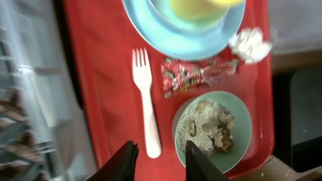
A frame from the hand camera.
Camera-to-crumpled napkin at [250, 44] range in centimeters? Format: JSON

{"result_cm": 23.4}

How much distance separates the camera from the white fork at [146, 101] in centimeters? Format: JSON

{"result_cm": 23.4}

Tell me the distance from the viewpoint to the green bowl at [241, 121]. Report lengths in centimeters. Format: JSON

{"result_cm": 24.4}

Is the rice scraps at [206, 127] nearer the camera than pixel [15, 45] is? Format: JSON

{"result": false}

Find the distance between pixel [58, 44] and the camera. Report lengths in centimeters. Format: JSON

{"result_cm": 17.3}

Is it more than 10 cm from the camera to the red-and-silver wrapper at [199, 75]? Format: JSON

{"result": true}

